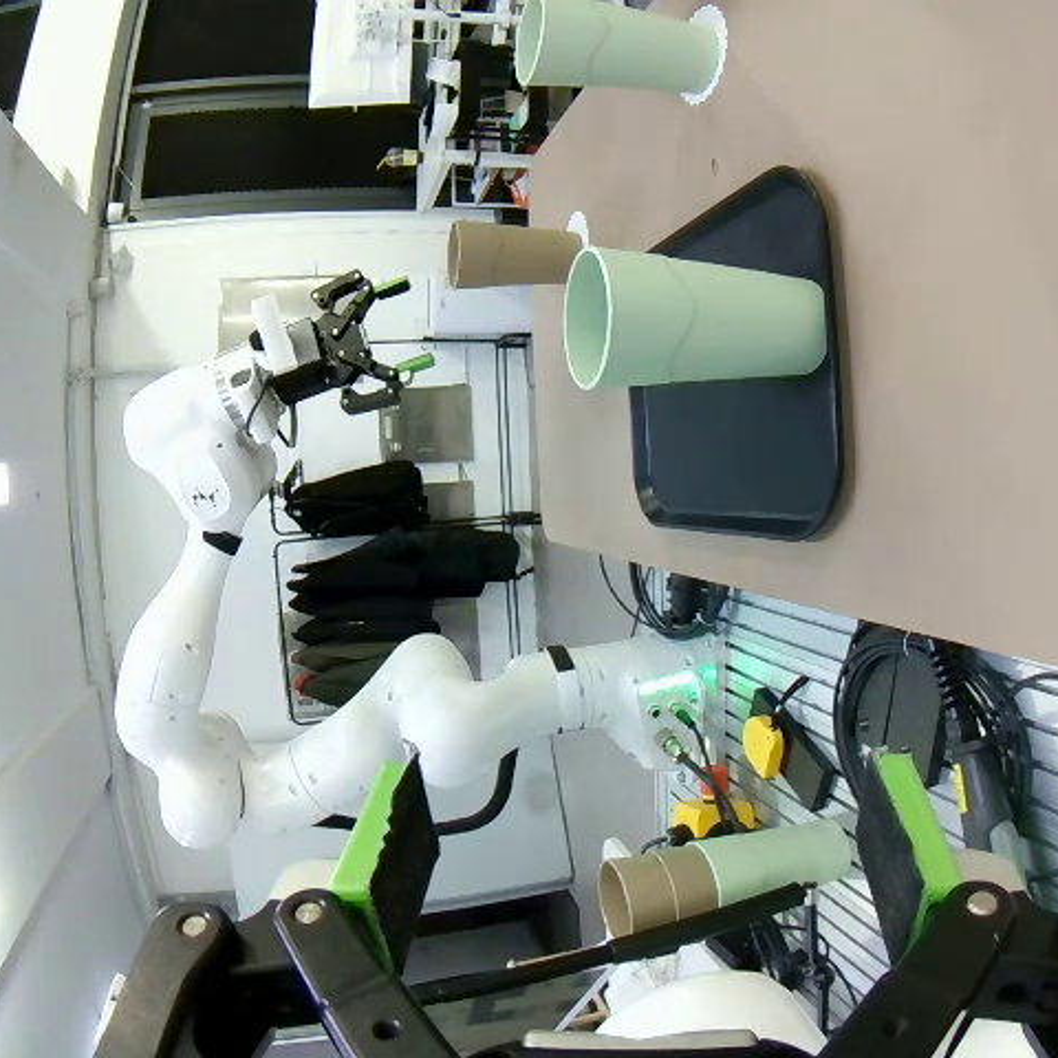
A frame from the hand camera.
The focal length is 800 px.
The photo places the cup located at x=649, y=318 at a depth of 439 mm.
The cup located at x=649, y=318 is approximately 73 mm in width.
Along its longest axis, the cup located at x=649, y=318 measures 169 mm.
